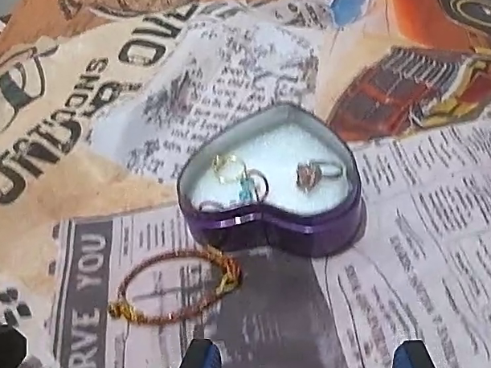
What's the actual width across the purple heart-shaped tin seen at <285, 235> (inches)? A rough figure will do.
Approximately 4 in.

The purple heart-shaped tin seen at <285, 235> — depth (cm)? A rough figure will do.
Approximately 26 cm.

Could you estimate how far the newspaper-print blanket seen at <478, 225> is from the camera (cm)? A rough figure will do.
Approximately 27 cm.

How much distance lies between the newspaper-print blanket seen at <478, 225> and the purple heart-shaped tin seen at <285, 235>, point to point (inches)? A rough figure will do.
Approximately 4 in.

